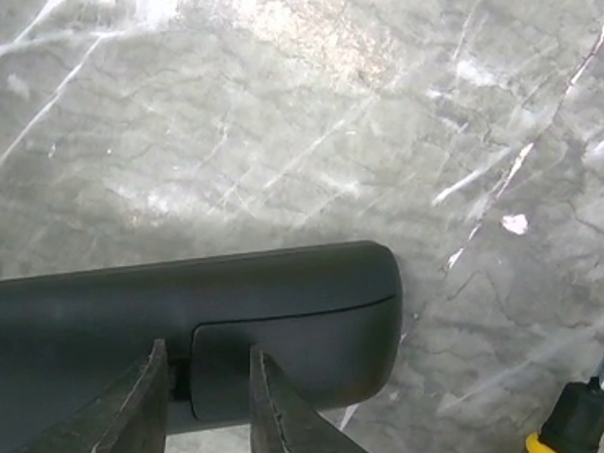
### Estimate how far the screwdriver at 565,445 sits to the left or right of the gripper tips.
right: 0.096 m

